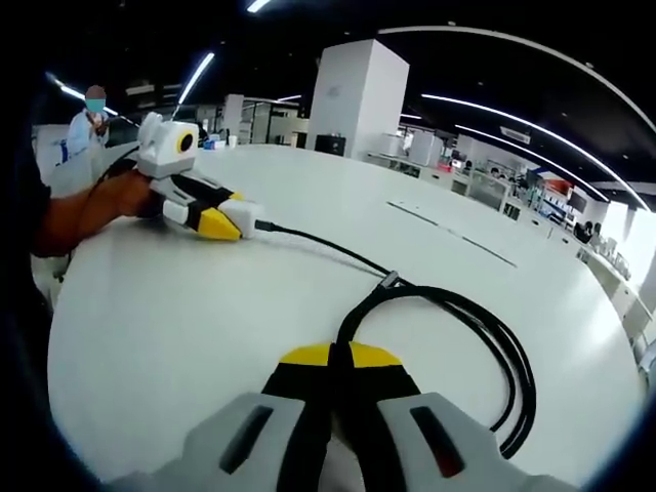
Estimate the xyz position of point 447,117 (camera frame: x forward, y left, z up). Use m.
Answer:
(4.640, -3.010, 3.721)

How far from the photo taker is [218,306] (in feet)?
0.47

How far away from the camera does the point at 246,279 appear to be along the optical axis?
0.18 metres

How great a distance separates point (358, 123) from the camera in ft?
8.03

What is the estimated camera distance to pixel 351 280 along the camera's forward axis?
8.01 inches

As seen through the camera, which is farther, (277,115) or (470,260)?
(277,115)

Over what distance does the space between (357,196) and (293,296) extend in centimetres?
34.9

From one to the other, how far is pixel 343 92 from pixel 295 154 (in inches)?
85.50

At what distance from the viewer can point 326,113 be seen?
2.70 m

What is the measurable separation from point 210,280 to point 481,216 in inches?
26.97

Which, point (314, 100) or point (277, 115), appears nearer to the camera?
point (314, 100)

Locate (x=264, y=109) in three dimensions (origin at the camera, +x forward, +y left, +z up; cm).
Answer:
(560.6, 234.1, 456.5)

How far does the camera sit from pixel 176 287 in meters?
0.15

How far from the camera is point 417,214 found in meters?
0.42

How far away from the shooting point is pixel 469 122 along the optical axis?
4.36 metres

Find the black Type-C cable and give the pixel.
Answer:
(492, 333)

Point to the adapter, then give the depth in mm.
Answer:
(243, 213), 224 mm

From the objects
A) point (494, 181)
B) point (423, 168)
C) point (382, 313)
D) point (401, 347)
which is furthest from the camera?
point (423, 168)

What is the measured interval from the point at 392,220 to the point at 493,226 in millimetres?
366
